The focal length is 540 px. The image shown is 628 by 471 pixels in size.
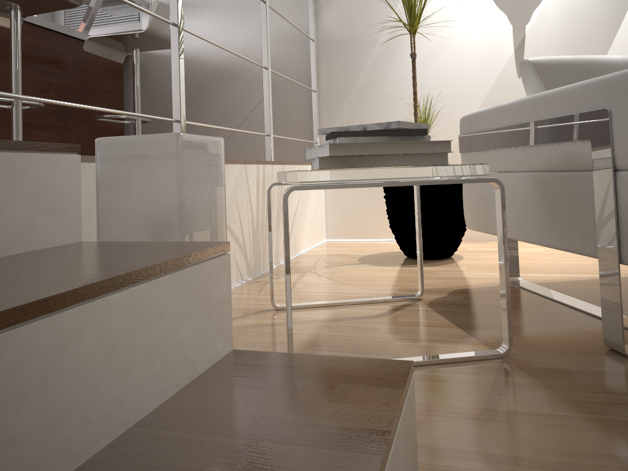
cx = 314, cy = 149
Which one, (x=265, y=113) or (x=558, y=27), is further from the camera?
(x=558, y=27)

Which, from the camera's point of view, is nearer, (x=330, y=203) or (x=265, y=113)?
(x=265, y=113)

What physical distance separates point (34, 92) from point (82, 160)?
5.89 feet

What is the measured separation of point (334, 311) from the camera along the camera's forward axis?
1515mm

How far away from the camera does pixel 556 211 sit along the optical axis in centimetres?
129

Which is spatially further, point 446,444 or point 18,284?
point 446,444

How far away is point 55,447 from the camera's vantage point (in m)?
0.44

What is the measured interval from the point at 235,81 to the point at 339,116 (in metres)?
0.69

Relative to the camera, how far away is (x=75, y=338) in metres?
0.46

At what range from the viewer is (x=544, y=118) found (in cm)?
133

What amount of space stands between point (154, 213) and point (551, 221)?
3.06 ft

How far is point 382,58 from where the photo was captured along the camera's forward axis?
3.03 meters

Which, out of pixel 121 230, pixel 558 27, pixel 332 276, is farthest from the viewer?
pixel 558 27

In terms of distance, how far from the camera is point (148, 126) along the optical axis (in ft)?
11.3

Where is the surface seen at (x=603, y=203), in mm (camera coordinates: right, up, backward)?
(602, -112, -1117)

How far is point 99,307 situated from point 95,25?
3.68m

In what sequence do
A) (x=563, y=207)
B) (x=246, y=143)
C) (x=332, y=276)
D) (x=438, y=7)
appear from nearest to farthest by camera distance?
(x=563, y=207) → (x=332, y=276) → (x=438, y=7) → (x=246, y=143)

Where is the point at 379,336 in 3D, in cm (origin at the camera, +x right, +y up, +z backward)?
(16, -44, -128)

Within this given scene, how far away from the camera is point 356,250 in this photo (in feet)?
8.78

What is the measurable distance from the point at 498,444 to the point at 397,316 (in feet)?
2.26

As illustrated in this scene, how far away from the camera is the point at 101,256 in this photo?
655mm

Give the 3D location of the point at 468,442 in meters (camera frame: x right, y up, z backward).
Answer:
(0.22, -0.42, -0.77)

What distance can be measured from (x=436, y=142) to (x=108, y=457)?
90cm
